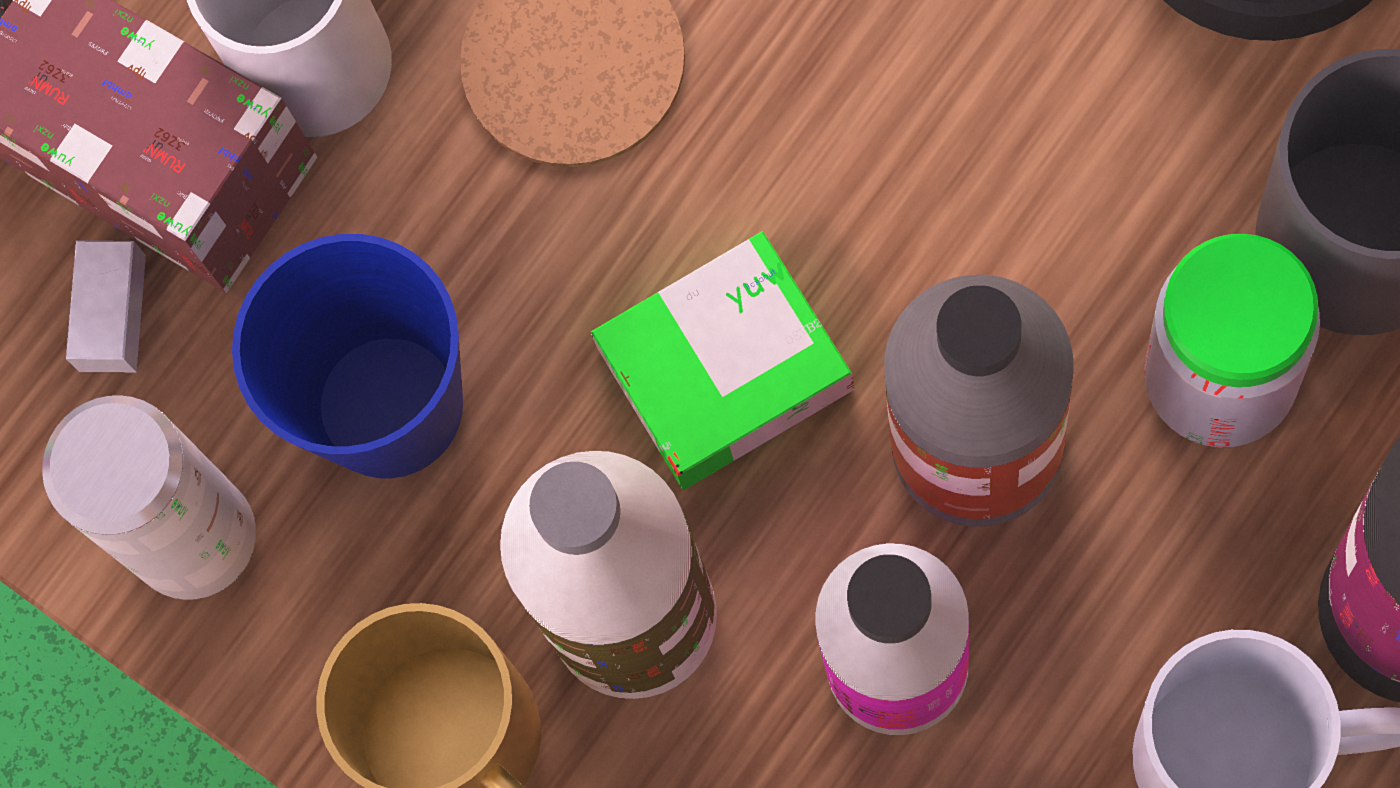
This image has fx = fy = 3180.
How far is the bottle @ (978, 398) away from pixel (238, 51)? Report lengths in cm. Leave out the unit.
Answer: 33
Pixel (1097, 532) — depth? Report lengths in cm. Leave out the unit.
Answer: 127
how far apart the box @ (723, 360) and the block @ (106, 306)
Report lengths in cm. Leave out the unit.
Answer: 26
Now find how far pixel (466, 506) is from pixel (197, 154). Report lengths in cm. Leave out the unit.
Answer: 18
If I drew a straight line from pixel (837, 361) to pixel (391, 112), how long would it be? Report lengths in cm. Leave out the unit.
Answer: 23
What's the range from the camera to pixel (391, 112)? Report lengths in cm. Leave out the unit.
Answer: 134
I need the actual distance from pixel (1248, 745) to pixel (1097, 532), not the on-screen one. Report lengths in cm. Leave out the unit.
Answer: 10
